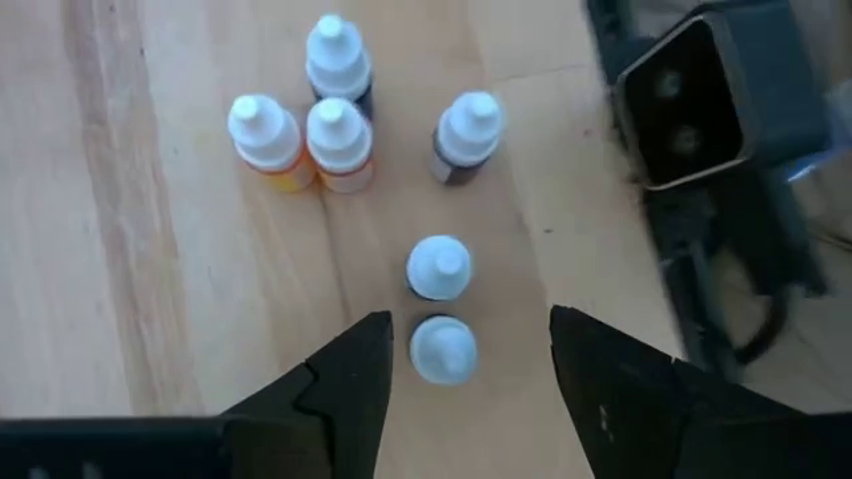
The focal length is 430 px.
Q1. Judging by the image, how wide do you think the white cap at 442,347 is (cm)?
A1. 1.7 centimetres

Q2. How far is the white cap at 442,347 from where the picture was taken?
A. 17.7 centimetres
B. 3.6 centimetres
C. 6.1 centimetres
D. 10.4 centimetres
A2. D. 10.4 centimetres

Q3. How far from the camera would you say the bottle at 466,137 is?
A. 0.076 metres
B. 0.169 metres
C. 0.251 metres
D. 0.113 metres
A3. D. 0.113 metres

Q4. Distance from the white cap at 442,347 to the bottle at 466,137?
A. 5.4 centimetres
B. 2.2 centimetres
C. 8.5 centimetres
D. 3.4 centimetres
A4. A. 5.4 centimetres

